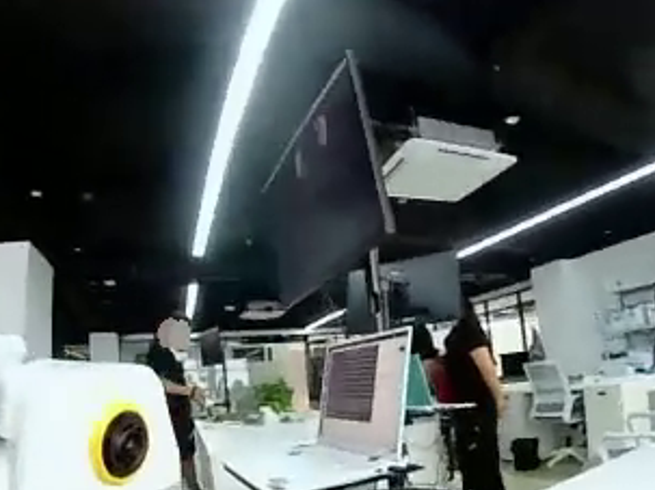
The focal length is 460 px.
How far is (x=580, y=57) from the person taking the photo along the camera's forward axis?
2.528 m

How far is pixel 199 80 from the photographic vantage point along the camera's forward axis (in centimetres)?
279.4

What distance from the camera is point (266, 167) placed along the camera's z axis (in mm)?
3945

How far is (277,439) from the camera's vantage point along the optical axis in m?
2.156

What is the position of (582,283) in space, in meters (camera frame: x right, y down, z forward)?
(3.349, 0.439, 5.343)

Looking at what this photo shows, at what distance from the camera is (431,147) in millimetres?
3080

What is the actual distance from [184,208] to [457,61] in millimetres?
2932

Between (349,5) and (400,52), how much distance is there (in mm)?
520

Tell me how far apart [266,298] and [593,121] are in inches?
172.50

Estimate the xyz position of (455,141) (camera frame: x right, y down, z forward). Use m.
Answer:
(0.879, -0.759, 3.109)

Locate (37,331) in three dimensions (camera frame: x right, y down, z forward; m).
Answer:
(-3.385, 0.818, 4.427)

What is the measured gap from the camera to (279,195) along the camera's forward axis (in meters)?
1.146

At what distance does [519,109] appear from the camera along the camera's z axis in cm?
316.2

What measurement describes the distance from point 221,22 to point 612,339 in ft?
17.925

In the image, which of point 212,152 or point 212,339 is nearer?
point 212,152

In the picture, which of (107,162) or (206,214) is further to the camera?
(206,214)

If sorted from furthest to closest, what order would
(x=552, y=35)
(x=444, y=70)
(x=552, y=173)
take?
(x=552, y=173), (x=444, y=70), (x=552, y=35)

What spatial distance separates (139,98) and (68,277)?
3814 millimetres

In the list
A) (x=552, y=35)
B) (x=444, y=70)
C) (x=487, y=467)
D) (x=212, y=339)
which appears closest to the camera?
(x=487, y=467)

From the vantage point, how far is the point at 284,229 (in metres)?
1.131

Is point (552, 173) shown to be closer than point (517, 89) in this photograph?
No

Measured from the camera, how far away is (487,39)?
8.262 ft

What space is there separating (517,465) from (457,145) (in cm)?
276.1
